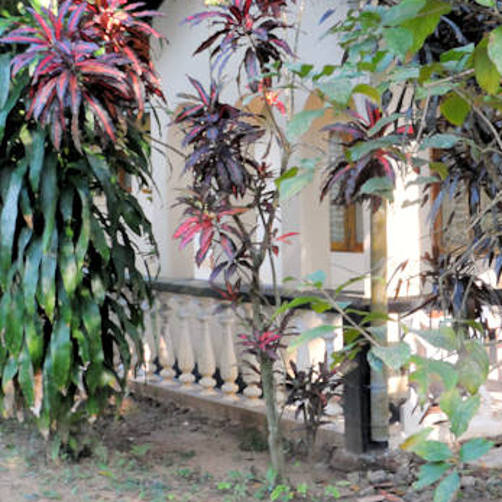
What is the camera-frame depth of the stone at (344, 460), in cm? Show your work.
Edge pixels: (328, 462), (363, 462)
Real span across the view ≈ 18.7 cm
Span in the image = 363 - 328 = 35 px
Focal length ≈ 970 px
Distance from the camera = focal length × real span / span in the image = 970 × 18.7 / 35 = 518.3 cm
